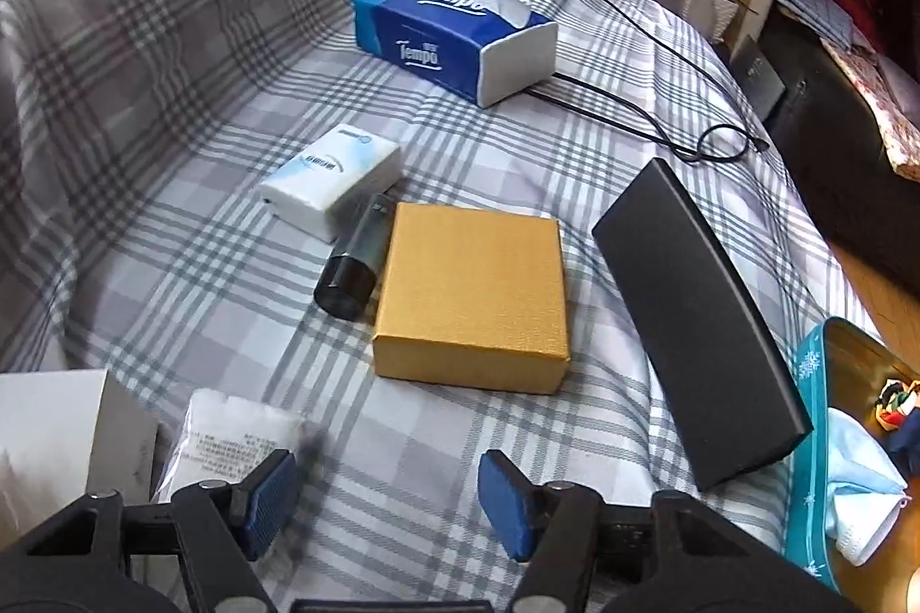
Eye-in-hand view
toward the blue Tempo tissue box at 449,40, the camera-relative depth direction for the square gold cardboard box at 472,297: farther
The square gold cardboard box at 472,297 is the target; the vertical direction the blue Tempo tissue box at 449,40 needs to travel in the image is down.
